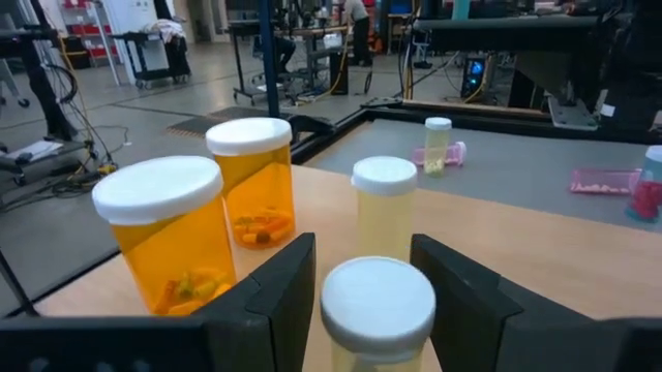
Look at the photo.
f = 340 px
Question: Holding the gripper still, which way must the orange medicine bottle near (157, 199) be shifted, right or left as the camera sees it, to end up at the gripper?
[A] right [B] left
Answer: [A] right

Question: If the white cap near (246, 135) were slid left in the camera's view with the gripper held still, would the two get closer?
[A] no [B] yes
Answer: [A] no

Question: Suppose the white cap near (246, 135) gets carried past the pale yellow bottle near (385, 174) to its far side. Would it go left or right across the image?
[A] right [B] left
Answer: [A] right

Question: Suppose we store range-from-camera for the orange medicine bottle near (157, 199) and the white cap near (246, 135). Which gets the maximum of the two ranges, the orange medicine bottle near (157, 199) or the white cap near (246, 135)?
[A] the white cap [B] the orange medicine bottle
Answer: [A] the white cap

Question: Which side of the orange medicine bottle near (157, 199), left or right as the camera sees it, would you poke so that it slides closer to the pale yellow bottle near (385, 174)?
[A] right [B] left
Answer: [B] left

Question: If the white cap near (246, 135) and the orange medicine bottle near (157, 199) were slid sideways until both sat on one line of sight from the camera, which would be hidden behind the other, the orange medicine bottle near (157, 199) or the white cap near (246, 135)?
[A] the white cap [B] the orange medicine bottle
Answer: [A] the white cap

